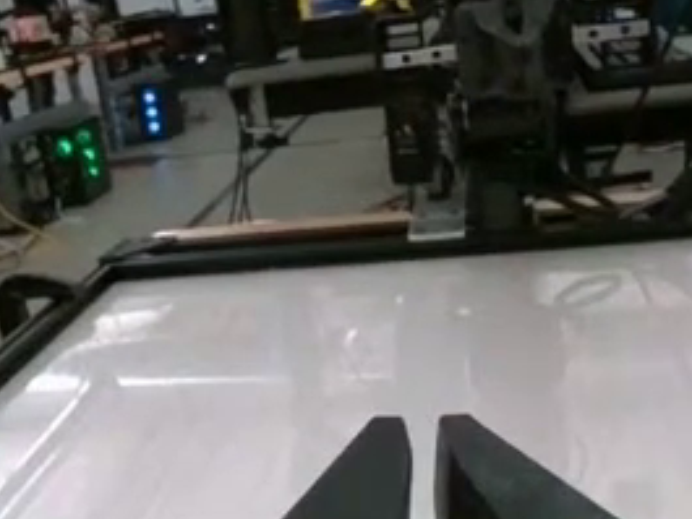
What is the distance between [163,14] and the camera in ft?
17.183

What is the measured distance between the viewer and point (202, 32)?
5.353 metres

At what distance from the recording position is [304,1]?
137.0 centimetres

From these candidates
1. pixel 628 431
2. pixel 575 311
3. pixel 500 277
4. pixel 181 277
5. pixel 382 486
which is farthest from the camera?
pixel 181 277

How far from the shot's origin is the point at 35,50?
5052 millimetres

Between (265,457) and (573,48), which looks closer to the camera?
(265,457)

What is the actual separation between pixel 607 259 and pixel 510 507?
2.097 ft

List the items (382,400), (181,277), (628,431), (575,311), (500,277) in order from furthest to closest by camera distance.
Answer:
(181,277)
(500,277)
(575,311)
(382,400)
(628,431)

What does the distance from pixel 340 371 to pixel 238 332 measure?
11.8 cm

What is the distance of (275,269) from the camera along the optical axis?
0.770m

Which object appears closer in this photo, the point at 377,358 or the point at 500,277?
the point at 377,358

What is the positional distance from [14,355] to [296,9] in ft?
2.977

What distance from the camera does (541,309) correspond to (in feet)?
1.988

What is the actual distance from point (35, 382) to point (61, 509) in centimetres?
18.7

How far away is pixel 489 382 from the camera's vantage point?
1.668 feet

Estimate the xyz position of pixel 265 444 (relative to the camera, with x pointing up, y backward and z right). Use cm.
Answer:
(-10.4, -46.8, -4.5)

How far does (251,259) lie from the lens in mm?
781

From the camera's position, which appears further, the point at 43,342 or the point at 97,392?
the point at 43,342

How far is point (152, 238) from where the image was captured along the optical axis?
872 millimetres

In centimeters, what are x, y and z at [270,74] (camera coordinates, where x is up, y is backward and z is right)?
(24.3, -114.0, -10.0)

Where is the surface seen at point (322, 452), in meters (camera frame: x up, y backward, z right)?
(-0.105, -0.454, -0.013)

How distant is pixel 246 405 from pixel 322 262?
0.266m

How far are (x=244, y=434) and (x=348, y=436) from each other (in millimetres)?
63
